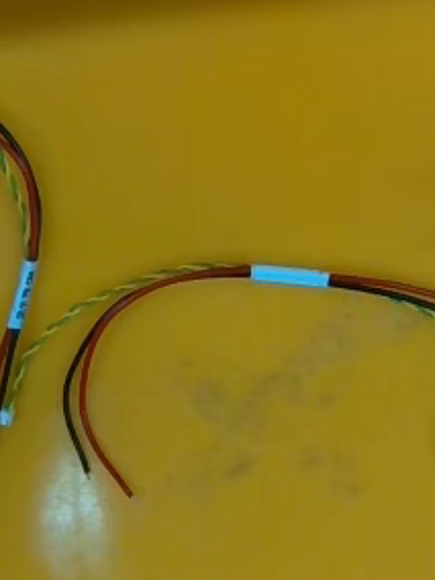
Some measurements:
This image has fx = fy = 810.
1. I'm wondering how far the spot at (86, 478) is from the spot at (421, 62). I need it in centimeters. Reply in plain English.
About 17.2 centimeters, straight-line.
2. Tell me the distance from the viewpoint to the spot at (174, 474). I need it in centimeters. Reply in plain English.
Close to 27.5 centimeters.
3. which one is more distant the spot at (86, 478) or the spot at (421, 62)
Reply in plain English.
The spot at (86, 478) is deeper.
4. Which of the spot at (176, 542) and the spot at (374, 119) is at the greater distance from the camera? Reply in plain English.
The spot at (176, 542), by depth.
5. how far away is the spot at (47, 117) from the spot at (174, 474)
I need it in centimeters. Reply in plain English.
Somewhere around 12.4 centimeters.
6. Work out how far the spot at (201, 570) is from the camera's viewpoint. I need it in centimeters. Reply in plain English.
I'd say 29.1 centimeters.
